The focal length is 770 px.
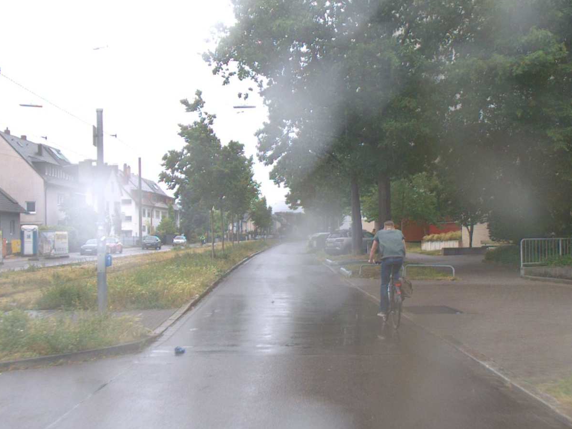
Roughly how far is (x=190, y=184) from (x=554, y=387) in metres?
27.9

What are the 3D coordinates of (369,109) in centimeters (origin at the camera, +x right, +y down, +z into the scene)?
(306, -367, 2842)

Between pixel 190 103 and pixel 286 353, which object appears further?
pixel 190 103

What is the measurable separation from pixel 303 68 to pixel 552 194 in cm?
1041

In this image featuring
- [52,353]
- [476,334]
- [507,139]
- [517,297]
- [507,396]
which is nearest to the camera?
[507,396]

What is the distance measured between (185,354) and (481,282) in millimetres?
15049

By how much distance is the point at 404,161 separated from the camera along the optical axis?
1121 inches

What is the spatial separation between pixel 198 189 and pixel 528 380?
2917 cm

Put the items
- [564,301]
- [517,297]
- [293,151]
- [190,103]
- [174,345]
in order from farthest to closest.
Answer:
[293,151] → [190,103] → [517,297] → [564,301] → [174,345]

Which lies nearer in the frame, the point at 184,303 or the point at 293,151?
the point at 184,303

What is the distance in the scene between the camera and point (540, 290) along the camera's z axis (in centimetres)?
1966

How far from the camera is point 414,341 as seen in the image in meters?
11.9

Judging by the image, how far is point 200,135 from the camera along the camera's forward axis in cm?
3471

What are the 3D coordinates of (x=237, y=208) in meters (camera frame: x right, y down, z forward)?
(-3.16, -0.37, 50.18)

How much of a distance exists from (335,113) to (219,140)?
1564cm

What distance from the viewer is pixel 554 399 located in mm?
7178

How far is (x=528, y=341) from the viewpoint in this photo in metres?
10.5

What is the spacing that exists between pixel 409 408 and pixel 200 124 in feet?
84.2

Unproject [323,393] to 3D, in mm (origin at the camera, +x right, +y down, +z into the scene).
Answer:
(357, 1644, 7425)

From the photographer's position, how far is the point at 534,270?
25377 mm

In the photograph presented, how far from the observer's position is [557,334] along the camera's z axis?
1105 centimetres

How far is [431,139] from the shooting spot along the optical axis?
27.1 m

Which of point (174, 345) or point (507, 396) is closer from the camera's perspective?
point (507, 396)
